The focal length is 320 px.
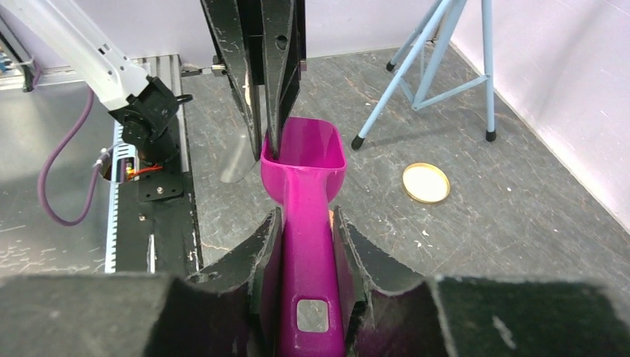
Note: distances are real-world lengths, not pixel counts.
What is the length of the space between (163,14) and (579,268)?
0.919 m

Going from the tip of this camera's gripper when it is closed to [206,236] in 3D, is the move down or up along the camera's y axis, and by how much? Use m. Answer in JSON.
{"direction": "down", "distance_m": 0.072}

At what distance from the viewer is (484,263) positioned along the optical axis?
19.83 inches

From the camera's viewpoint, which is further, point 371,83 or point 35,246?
point 371,83

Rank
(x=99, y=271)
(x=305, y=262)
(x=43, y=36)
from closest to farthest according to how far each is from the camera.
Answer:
(x=305, y=262), (x=43, y=36), (x=99, y=271)

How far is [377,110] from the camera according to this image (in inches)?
22.69

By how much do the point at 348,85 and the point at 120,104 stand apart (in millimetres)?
472

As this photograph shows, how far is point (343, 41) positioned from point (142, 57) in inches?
19.59

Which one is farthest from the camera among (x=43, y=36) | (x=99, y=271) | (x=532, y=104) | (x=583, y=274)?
(x=532, y=104)

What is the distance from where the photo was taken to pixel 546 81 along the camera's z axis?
671mm

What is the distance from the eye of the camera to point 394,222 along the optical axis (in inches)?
21.15

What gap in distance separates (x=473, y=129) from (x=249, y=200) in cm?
49.1

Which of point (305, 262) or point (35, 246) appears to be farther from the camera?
point (35, 246)

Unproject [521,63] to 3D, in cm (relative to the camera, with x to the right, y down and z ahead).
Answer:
(46.8, -26.1, 71.7)

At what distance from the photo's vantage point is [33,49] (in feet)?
2.167

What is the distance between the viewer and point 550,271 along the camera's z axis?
0.503 meters

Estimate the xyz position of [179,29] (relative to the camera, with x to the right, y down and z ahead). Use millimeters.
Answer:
(-305, -341, 725)

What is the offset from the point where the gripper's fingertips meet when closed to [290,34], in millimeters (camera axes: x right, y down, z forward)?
(-15, -121, 82)

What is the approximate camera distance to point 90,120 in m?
0.623

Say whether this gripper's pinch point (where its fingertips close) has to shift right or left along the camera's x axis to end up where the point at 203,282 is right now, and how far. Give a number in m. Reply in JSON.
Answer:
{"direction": "left", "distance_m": 0.022}

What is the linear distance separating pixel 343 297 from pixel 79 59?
1.549ft

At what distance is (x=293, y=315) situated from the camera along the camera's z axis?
0.106 m

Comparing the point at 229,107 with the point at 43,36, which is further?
the point at 229,107

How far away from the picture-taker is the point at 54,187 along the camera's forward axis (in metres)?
0.529

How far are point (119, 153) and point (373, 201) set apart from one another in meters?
0.466

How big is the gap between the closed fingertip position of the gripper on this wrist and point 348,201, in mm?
411

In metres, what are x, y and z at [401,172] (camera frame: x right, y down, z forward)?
(0.164, -0.012, 0.599)
